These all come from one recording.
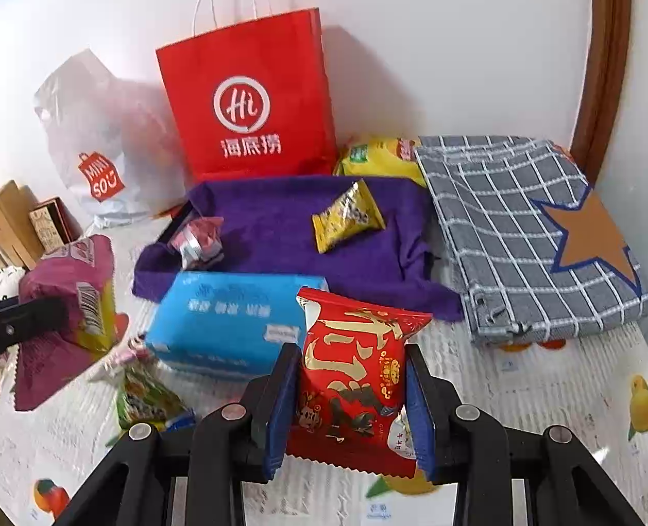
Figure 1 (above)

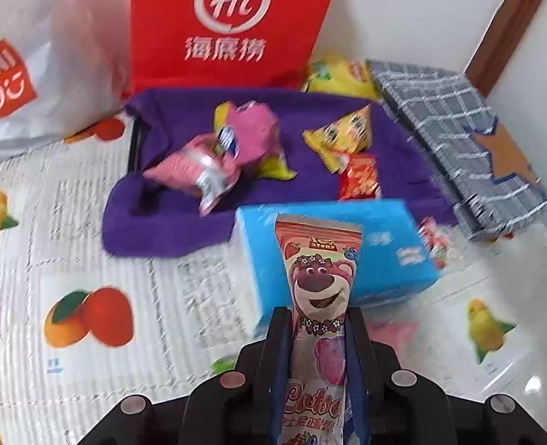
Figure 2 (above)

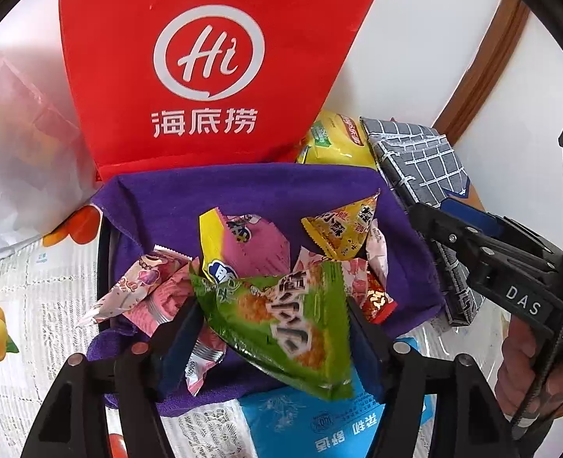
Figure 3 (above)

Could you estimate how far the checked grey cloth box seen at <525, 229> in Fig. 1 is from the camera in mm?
330 mm.
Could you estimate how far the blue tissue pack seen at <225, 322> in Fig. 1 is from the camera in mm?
245 mm.
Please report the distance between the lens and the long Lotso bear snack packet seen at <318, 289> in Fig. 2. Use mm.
114 mm.
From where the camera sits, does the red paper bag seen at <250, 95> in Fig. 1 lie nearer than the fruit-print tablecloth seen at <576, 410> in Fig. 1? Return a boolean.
False
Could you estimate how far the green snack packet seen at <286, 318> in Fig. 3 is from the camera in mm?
96 mm.
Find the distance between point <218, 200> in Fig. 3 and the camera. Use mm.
247 mm.
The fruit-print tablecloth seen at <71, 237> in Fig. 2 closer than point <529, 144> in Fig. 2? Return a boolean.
True
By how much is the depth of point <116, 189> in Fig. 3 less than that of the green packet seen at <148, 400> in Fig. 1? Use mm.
33 mm.
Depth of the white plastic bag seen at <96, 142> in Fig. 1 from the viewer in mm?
369 mm.
